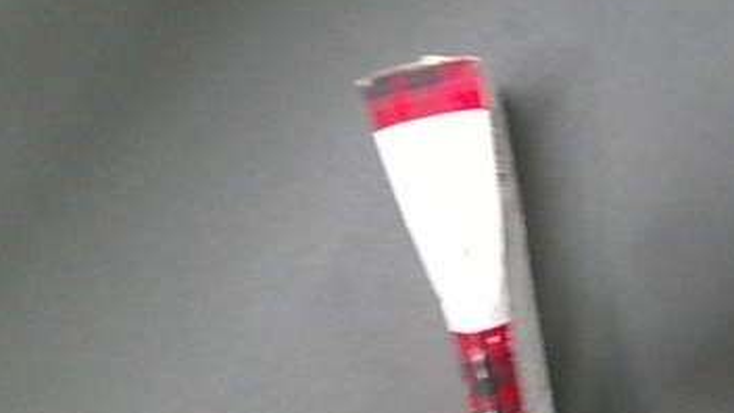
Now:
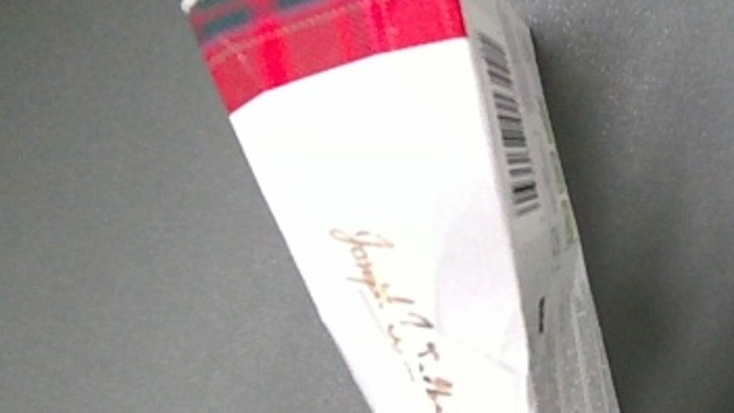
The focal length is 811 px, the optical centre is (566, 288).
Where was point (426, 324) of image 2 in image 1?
[456, 229]
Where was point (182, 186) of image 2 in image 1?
[281, 165]
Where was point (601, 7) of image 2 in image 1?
[541, 82]
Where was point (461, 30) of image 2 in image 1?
[482, 106]
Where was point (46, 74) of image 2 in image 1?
[201, 90]
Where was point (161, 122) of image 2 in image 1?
[272, 125]
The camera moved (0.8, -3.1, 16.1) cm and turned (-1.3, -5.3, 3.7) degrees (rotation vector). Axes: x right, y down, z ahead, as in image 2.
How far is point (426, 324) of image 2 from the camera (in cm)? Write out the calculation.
Same point in image 1: (456, 229)
Lens distortion: small
Without the rotation = (456, 229) rotated by (1.3, 5.3, -3.7) degrees = (527, 216)
Shift in y = 216 − 324 = -108 px
Pixels from centre = 216 − 288 = -72 px
Depth = (focal length × move down − pixels from centre × move ahead) ÷ shift = (811 × (-3.1) − (-72) × 16.1) ÷ (-108) = (-2514.1 − (-1159.2)) ÷ (-108) = -1354.9 ÷ (-108) = 12.5 cm
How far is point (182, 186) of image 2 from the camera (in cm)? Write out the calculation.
Same point in image 1: (281, 165)
Lens distortion: small
Without the rotation = (281, 165) rotated by (1.3, 5.3, -3.7) degrees = (354, 166)
Shift in x = 354 − 182 = 172 px
Pixels from centre = 354 − 566 = -212 px
Depth = (focal length × move right − pixels from centre × move ahead) ÷ shift = (811 × 0.8 − (-212) × 16.1) ÷ 172 = (648.8 − (-3413.2)) ÷ 172 = 4062 ÷ 172 = 23.6 cm
